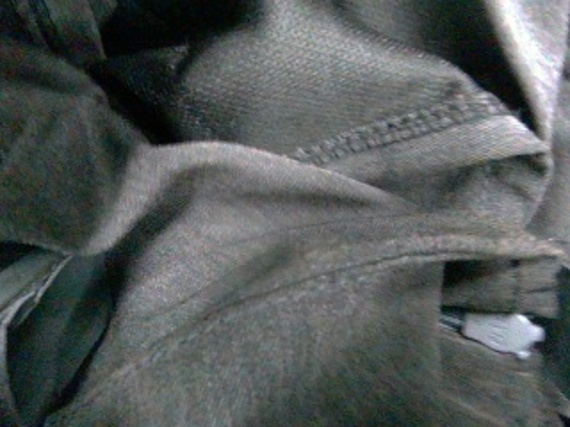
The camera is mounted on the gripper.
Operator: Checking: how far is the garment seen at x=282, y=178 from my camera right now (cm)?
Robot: About 8.2 cm
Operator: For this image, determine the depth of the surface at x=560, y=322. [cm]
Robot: About 7.7 cm
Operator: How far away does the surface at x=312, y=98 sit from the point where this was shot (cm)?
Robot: About 9.2 cm
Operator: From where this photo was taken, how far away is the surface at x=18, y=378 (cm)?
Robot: About 5.9 cm
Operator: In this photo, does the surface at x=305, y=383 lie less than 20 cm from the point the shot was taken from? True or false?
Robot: True
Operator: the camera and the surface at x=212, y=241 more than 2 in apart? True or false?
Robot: True
